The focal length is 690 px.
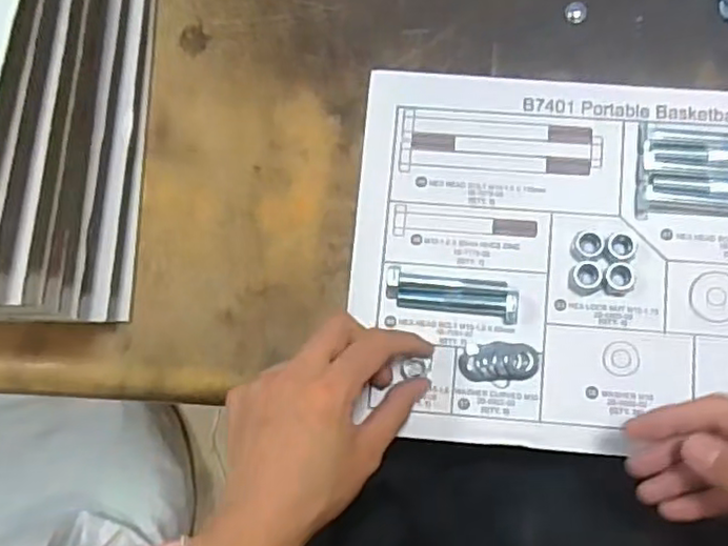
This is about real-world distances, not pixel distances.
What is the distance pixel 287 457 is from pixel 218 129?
0.231m

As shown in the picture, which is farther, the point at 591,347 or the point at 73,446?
the point at 73,446

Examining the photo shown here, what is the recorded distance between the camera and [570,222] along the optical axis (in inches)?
16.04

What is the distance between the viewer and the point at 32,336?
46.2 cm

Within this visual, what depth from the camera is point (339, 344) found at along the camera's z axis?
1.243 ft

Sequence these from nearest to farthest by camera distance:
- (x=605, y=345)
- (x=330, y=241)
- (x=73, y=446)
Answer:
(x=605, y=345)
(x=330, y=241)
(x=73, y=446)

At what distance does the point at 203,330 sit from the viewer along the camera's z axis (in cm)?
44.0

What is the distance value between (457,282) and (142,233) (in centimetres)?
20.4

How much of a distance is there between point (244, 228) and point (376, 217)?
86mm

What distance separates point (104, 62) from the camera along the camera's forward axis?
1.434 feet

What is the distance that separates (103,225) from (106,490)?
0.760 meters

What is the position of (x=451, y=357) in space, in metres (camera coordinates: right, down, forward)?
(0.053, 0.050, 0.404)

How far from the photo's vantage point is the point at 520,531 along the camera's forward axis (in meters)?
0.418

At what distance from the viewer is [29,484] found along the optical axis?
109.2 cm

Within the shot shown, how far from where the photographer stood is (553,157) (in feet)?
1.369

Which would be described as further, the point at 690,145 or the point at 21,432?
the point at 21,432

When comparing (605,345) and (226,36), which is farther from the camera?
(226,36)

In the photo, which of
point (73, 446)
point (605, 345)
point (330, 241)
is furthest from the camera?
point (73, 446)

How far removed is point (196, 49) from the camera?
0.482m

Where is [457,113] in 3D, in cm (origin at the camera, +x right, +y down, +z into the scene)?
(6.0, -10.1, 43.3)

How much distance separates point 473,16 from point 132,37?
0.219 meters

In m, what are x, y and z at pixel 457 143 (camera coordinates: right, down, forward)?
(0.059, -0.081, 0.430)

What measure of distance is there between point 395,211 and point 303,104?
9.9 centimetres
